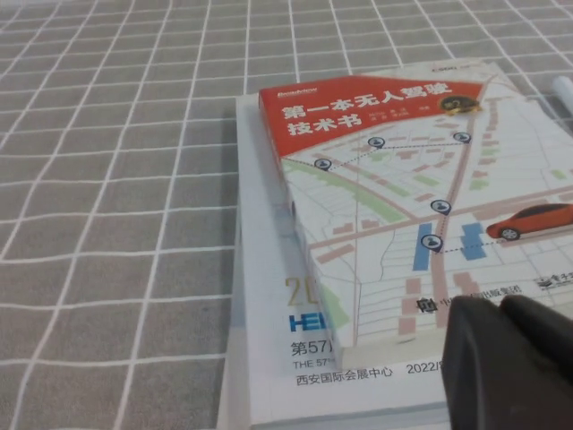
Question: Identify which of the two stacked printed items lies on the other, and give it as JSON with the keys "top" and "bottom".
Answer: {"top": "white and red book with a map on its cover", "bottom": "larger pale printed booklet"}

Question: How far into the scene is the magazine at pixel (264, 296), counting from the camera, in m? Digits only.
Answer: 0.271

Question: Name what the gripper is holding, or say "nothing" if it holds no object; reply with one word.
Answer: Nothing

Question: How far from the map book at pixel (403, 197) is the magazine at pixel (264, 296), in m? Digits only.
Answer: 0.093

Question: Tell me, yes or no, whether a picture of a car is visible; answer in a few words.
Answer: Yes, a car is pictured.

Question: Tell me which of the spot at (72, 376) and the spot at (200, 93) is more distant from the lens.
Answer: spot at (200, 93)

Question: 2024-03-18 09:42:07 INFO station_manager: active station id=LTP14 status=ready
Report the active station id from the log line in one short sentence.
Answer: The active station id is LTP14.

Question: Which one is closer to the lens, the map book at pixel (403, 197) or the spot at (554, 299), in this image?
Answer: spot at (554, 299)

